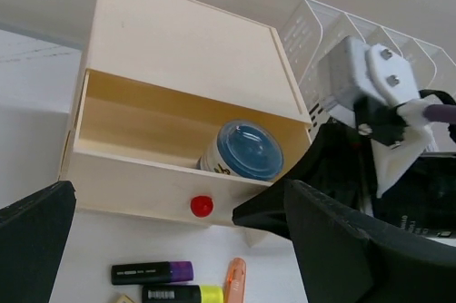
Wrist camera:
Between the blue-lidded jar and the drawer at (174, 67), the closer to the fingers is the blue-lidded jar.
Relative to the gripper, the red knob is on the right.
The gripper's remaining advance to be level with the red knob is 6 cm.
